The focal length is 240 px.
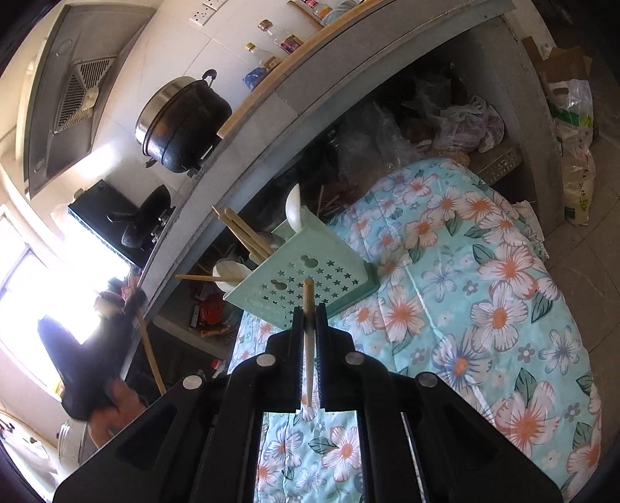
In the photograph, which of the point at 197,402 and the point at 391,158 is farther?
the point at 391,158

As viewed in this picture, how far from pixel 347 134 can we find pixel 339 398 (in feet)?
1.998

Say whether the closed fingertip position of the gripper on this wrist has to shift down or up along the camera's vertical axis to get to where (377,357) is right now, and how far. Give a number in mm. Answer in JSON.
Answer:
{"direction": "down", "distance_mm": 78}

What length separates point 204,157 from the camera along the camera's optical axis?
1.949 ft

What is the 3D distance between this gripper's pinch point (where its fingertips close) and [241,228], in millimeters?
143

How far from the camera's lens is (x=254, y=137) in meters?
0.343

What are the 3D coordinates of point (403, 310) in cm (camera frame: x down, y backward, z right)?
(6.3, -25.5, 11.2)

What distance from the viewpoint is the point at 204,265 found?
3.680 ft

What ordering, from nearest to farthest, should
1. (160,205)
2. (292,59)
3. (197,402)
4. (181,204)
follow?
(197,402) < (292,59) < (181,204) < (160,205)

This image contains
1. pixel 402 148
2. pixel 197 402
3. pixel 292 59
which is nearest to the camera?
pixel 197 402

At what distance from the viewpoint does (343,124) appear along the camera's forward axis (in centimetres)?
55.6

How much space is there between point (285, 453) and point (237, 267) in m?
0.302

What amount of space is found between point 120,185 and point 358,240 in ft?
4.436

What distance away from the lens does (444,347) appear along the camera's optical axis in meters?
0.195

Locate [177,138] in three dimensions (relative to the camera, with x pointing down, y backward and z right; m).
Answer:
(-0.304, -0.498, -0.337)

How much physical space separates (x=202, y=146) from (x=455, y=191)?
59.8 centimetres

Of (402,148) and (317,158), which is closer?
(402,148)

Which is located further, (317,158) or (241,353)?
(317,158)

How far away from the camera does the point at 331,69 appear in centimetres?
26.5

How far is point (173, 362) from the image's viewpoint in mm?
1258

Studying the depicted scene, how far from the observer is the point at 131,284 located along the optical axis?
0.823 metres

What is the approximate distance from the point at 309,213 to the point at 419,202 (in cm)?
18.0

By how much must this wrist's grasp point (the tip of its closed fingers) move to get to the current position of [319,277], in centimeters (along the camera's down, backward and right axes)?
(-0.8, -17.9, 1.4)

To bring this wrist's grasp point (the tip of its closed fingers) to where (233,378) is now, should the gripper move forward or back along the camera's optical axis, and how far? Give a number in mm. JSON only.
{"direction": "back", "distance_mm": 62}

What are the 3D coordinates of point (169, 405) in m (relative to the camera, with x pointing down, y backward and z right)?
(0.046, -0.053, -0.042)

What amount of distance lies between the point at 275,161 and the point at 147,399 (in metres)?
1.352

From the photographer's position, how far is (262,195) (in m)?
0.953
